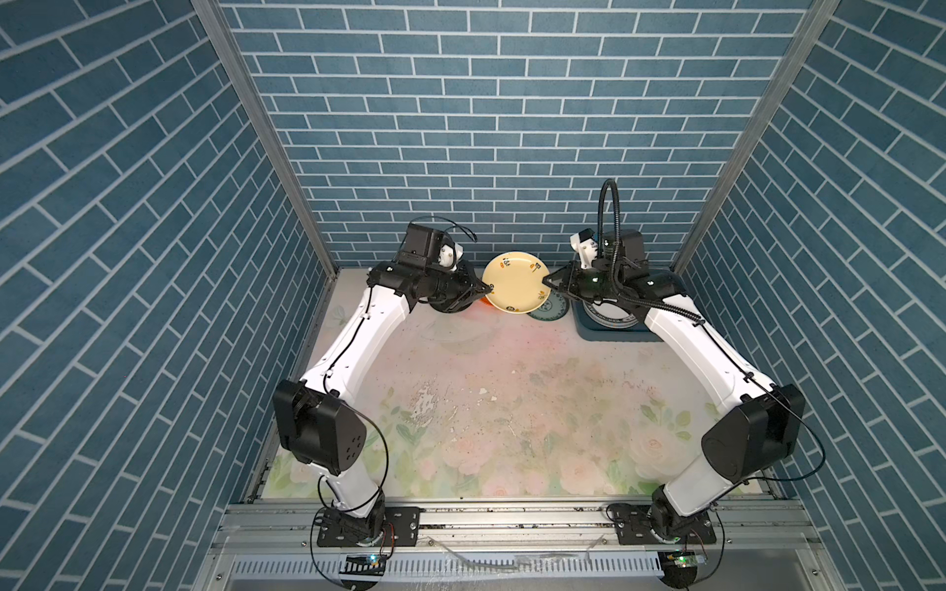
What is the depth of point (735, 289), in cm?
98.9
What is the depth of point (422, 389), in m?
0.962
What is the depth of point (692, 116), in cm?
90.1
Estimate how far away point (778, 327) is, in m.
0.840
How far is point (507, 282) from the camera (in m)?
0.806
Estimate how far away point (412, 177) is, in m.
1.023
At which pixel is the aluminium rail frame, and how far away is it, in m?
(784, 549), 0.728 m
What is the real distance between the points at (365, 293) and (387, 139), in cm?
57.3
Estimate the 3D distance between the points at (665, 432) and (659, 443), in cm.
4.2
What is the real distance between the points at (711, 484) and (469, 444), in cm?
50.5
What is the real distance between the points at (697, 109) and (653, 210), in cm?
29.5
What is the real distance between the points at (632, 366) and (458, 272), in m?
0.595
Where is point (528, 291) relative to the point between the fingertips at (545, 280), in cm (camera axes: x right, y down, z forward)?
-3.7, 2.4, 0.0
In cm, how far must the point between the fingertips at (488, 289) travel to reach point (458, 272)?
10.1
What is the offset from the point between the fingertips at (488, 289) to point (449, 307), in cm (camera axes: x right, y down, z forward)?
-7.9, 3.8, -5.7
